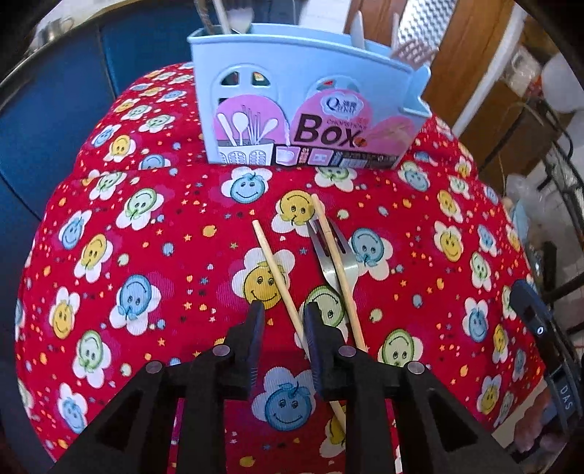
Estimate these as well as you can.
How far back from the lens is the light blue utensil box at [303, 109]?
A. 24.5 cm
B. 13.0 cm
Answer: B
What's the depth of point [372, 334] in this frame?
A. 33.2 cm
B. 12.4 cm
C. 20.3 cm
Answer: B
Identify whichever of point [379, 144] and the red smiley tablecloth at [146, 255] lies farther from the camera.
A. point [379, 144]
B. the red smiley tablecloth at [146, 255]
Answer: A
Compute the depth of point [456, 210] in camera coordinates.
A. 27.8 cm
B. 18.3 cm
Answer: B
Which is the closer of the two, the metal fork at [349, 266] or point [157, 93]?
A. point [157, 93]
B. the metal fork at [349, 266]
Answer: B
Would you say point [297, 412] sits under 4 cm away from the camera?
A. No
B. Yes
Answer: A
